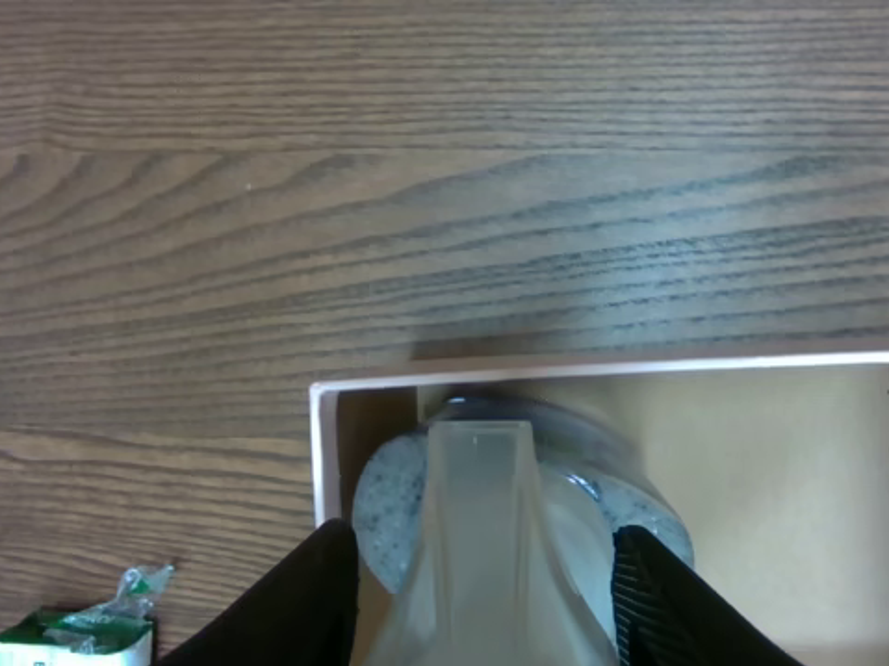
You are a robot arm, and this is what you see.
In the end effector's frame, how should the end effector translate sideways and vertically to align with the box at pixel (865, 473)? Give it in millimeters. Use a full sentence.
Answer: To center the box at pixel (865, 473) on the tool axis, the gripper moves 141 mm right and 73 mm down.
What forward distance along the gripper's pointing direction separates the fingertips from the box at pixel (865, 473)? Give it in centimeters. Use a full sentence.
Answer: The approach-axis offset between the TCP and the box at pixel (865, 473) is 10.9 cm.
